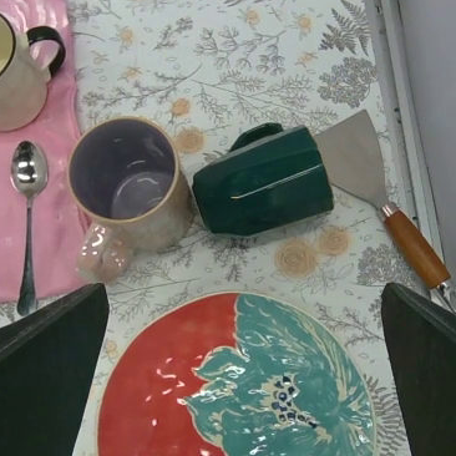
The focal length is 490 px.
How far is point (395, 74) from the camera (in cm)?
53.2
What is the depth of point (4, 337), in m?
0.098
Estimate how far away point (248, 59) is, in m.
0.521
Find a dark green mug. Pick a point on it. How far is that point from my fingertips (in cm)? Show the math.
Where the fingertips would meet: pixel (242, 295), depth: about 14.9 cm
Dark green mug: pixel (269, 183), depth: about 40.6 cm
Forward = object depth - fingertip depth = 40.6 - 14.9 = 25.7 cm
Right of the fingertips: about 2.0 cm
Down from the fingertips: about -5.9 cm
Total distance = sqrt(forward^2 + right^2 + down^2) = sqrt(25.7^2 + 2.0^2 + (-5.9)^2) = 26.4 cm
